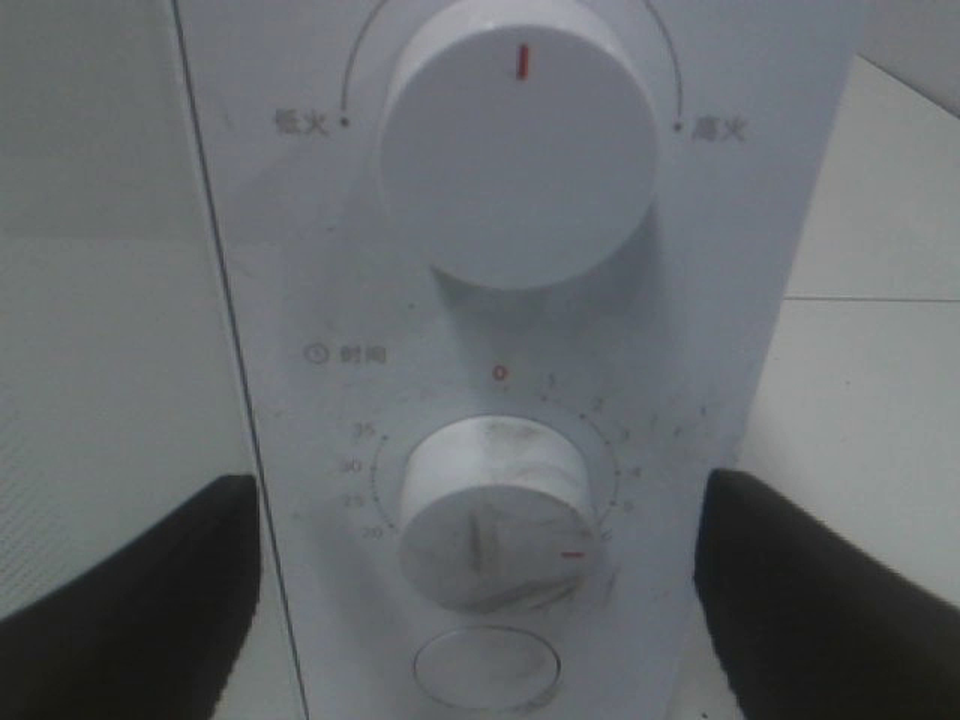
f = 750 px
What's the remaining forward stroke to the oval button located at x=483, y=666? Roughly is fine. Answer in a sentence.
Only counting the approach direction, the oval button located at x=483, y=666 is forward of the fingertip plane by 0.05 m.
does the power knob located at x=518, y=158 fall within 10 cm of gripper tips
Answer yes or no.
Yes
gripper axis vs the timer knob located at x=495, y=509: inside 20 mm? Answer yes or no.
Yes
